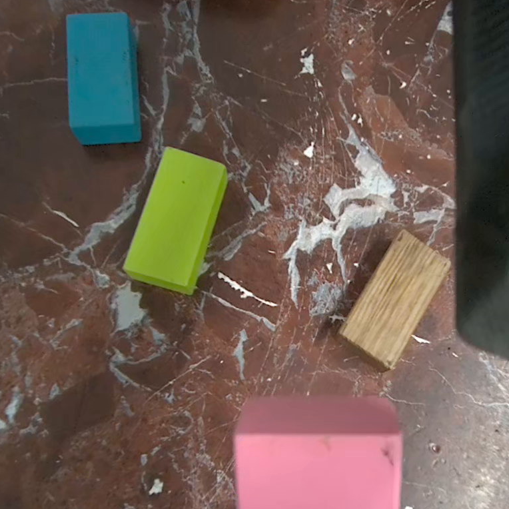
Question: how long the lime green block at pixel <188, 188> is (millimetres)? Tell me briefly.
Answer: The estimate for the length of the lime green block at pixel <188, 188> is 62mm.

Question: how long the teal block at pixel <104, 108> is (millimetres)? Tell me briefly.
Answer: The estimate for the length of the teal block at pixel <104, 108> is 63mm.

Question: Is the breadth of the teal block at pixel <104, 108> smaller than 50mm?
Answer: yes

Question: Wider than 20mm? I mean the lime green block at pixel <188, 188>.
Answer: yes

